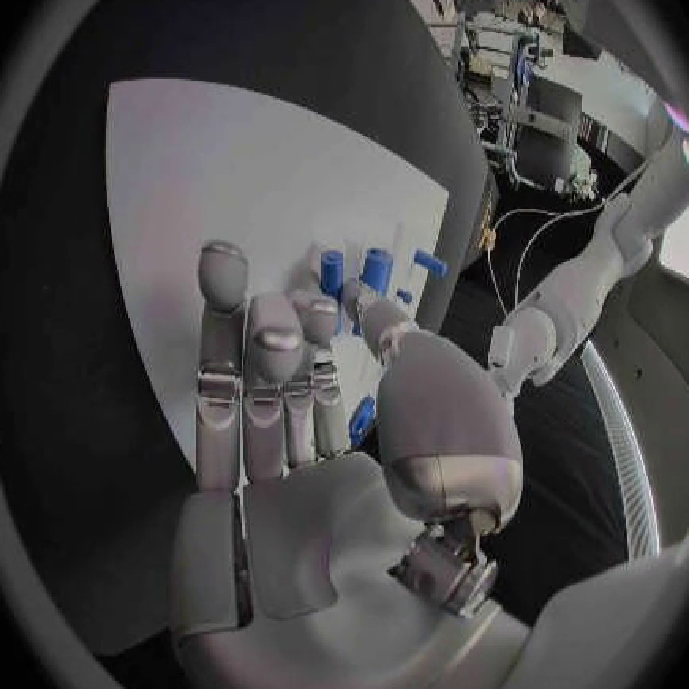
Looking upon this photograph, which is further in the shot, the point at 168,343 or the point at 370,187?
the point at 370,187

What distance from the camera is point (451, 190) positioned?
286 millimetres

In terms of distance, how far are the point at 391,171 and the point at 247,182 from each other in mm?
128

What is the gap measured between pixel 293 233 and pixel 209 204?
0.051 metres

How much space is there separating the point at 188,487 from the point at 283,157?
0.191 m

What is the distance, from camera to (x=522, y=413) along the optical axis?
1097 mm

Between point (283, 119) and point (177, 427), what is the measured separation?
15.1cm

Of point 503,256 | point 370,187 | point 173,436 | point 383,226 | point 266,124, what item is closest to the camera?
point 266,124

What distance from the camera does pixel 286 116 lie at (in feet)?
0.263

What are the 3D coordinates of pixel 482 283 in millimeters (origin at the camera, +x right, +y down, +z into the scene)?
(1851, -638, 2431)

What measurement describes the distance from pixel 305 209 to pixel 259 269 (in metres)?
0.039

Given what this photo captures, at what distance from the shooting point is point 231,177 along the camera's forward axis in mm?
77

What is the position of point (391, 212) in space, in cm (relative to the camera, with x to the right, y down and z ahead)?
(4.3, -9.8, 17.9)

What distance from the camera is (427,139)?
0.589 ft

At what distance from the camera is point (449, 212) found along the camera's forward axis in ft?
1.047

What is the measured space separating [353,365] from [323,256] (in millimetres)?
137

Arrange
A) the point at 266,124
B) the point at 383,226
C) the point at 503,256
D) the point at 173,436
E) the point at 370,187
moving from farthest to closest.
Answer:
the point at 503,256 > the point at 383,226 > the point at 370,187 > the point at 173,436 > the point at 266,124

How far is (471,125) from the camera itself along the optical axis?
25.2 centimetres

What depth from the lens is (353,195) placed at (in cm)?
13.7

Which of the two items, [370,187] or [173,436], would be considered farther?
[370,187]

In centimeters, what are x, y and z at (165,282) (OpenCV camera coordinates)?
(-8.0, -2.1, 7.3)

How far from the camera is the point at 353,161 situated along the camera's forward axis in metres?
0.124
